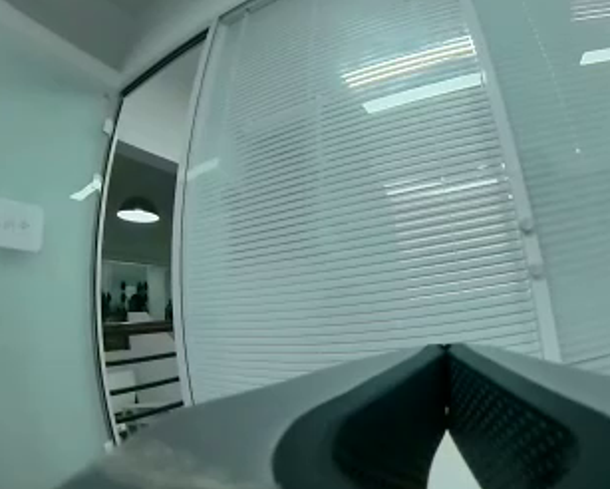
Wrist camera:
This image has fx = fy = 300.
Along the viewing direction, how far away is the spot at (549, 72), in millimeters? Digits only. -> 462
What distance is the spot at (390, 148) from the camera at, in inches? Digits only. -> 27.7
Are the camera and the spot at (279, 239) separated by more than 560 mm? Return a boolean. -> True
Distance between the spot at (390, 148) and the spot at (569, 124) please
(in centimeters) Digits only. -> 44.4
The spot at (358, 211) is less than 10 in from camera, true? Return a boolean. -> False
